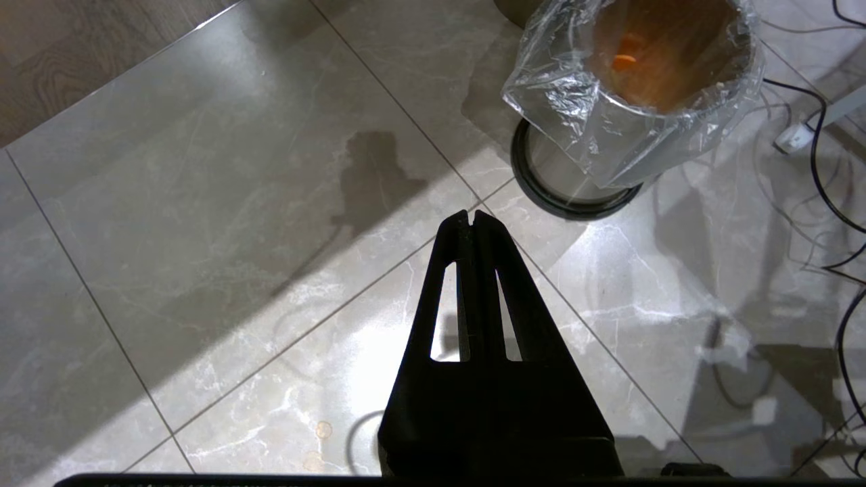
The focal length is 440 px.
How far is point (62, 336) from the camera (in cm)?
70.3
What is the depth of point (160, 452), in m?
0.659
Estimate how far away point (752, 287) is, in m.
0.703
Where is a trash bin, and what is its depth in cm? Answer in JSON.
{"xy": [632, 83], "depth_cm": 65.5}
